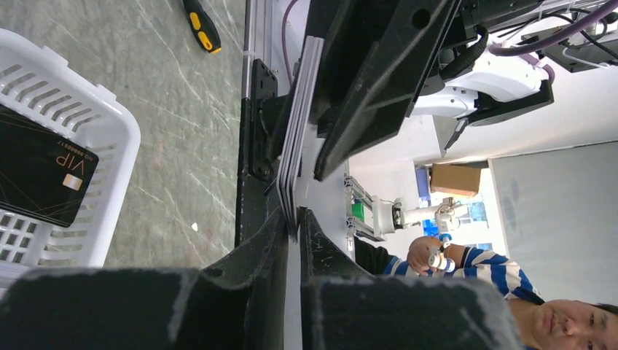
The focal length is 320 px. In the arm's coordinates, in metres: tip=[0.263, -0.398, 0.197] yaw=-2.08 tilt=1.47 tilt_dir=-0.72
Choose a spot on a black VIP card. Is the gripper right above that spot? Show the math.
Black VIP card: pixel (48, 165)
Where the gripper would land: (103, 242)
Gap right in the picture ~ -0.037 m
Gap up in the picture ~ 0.045 m
Picture right, in the arm's axes = (cos(yaw), sin(yaw)) = (cos(-2.08), sin(-2.08)) = (-0.487, -0.873)
Picture up, in the arm's axes = (-sin(yaw), cos(yaw)) = (0.873, -0.487)
Move = gap right * picture right + gap up * picture up = -0.037 * (-0.487, -0.873) + 0.045 * (0.873, -0.487) = (0.057, 0.010) m
Target = tip + move = (0.263, -0.398) + (0.057, 0.010) = (0.320, -0.388) m
Distance to move = sqrt(0.057**2 + 0.010**2) = 0.058 m
Lined up (within 0.02 m)? 0.058 >= 0.02, so no
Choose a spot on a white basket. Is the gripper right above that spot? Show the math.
White basket: pixel (73, 106)
Where the gripper would land: (103, 242)
Gap right in the picture ~ -0.040 m
Gap up in the picture ~ 0.088 m
Picture right, in the arm's axes = (cos(yaw), sin(yaw)) = (cos(-2.08), sin(-2.08)) = (-0.487, -0.873)
Picture up, in the arm's axes = (-sin(yaw), cos(yaw)) = (0.873, -0.487)
Move = gap right * picture right + gap up * picture up = -0.040 * (-0.487, -0.873) + 0.088 * (0.873, -0.487) = (0.096, -0.008) m
Target = tip + move = (0.263, -0.398) + (0.096, -0.008) = (0.359, -0.406) m
Distance to move = sqrt(0.096**2 + (-0.008)**2) = 0.096 m
Lined up (within 0.02 m)? 0.096 >= 0.02, so no
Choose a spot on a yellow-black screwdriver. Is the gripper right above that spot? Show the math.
Yellow-black screwdriver: pixel (202, 25)
Where the gripper would land: (103, 242)
Gap right in the picture ~ 0.051 m
Gap up in the picture ~ 0.277 m
Picture right, in the arm's axes = (cos(yaw), sin(yaw)) = (cos(-2.08), sin(-2.08)) = (-0.487, -0.873)
Picture up, in the arm's axes = (-sin(yaw), cos(yaw)) = (0.873, -0.487)
Move = gap right * picture right + gap up * picture up = 0.051 * (-0.487, -0.873) + 0.277 * (0.873, -0.487) = (0.217, -0.179) m
Target = tip + move = (0.263, -0.398) + (0.217, -0.179) = (0.480, -0.577) m
Distance to move = sqrt(0.217**2 + (-0.179)**2) = 0.281 m
Lined up (within 0.02 m)? 0.281 >= 0.02, so no
